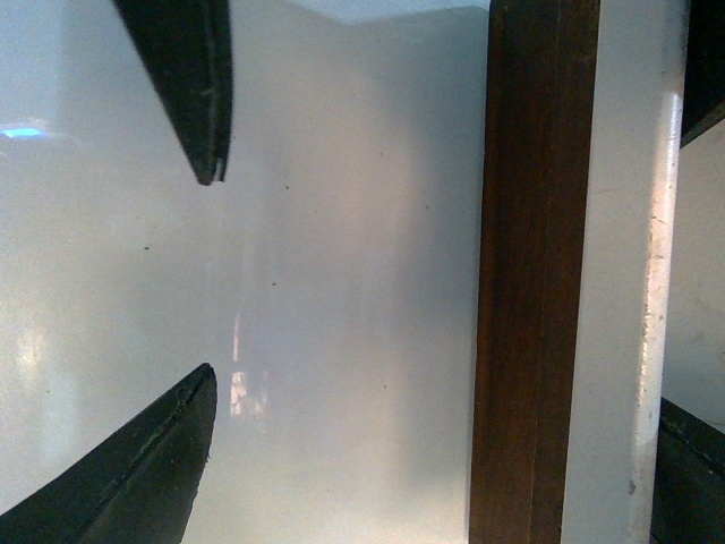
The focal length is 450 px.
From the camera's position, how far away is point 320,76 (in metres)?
0.228

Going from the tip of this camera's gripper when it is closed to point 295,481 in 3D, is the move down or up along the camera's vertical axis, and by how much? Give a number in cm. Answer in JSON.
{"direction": "down", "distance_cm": 8.0}

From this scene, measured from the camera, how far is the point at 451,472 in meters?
0.276

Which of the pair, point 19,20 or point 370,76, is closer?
point 19,20

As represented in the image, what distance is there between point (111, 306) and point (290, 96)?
12.6 cm

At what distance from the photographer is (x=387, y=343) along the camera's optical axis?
0.251 m

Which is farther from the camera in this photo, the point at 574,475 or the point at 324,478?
the point at 324,478

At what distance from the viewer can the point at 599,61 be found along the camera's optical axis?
8.2 cm

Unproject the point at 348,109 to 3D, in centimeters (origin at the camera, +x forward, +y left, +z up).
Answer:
(23.6, 0.8, 8.8)

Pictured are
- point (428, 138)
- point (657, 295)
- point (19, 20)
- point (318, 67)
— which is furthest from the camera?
point (428, 138)

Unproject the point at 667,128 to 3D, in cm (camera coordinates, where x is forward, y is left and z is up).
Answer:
(7.4, -5.1, 2.5)

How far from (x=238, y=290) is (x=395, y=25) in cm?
17.1

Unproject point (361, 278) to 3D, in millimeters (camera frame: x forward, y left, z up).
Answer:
(242, 0, -1)

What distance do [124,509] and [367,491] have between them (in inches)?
7.82

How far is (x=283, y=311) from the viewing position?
0.221m

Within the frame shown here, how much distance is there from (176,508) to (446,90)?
10.13 inches

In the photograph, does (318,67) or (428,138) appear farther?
(428,138)

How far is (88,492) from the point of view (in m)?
0.065

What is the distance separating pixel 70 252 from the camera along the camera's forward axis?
178 mm

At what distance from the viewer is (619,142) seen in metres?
0.079

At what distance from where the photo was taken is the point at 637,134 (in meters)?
0.077

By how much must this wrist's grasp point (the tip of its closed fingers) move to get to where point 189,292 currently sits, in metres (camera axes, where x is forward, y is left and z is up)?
(0.099, 0.084, 0.016)

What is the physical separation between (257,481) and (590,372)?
0.181 meters

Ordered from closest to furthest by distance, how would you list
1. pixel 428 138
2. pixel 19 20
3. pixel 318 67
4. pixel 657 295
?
pixel 657 295 < pixel 19 20 < pixel 318 67 < pixel 428 138

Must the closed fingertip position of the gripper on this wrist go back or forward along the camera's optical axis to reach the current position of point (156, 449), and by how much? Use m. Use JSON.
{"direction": "back", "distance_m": 0.024}

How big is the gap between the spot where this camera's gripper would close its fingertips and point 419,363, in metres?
0.166

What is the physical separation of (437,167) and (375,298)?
0.088m
